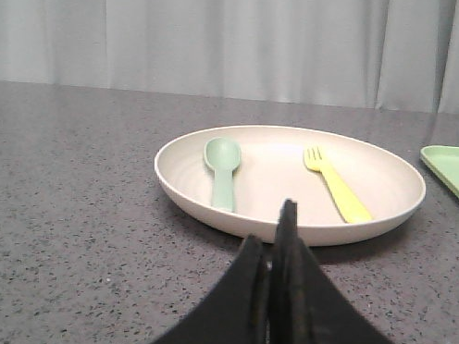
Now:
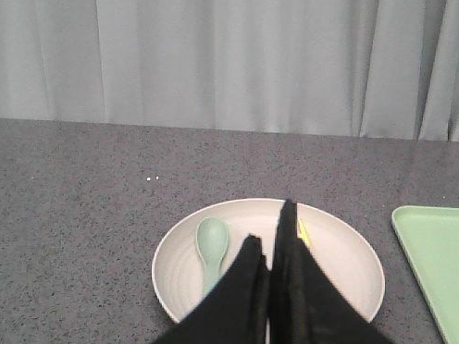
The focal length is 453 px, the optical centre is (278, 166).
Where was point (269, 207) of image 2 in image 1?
[286, 136]
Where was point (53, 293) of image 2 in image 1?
[37, 192]
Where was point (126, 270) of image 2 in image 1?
[124, 180]
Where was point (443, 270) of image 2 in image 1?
out of view
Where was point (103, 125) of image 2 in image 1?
[105, 89]
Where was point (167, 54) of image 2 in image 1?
[176, 12]
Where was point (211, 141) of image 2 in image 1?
[219, 104]
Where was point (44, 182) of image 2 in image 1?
[38, 120]
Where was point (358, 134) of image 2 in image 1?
[374, 106]
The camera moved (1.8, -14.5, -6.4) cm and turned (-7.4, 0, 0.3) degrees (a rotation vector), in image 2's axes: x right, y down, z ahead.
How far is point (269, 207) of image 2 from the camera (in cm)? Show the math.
Same point in image 1: (286, 136)
Lens distortion: small
With the camera's turn undone = (286, 136) rotated by (7.4, 0, -0.3) degrees = (286, 76)
Parallax in y = 76 - 207 = -131 px
Pixels from centre = 76 - 166 = -90 px
Depth = (focal length · move down - pixels from centre · move ahead) / parallax = (453 · (-14.5) - (-90) · (-6.4)) / (-131) = (-6568.5 - 576) / (-131) = -7144.5 / (-131) = 54.5 cm
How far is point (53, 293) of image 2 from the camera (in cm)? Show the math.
Same point in image 1: (37, 192)
Lens distortion: small
With the camera's turn undone = (37, 192) rotated by (7.4, 0, -0.3) degrees = (37, 135)
Parallax in y = 135 - 293 = -158 px
Pixels from centre = 135 - 166 = -31 px
Depth = (focal length · move down - pixels from centre · move ahead) / parallax = (453 · (-14.5) - (-31) · (-6.4)) / (-158) = (-6568.5 - 198.4) / (-158) = -6766.9 / (-158) = 42.8 cm
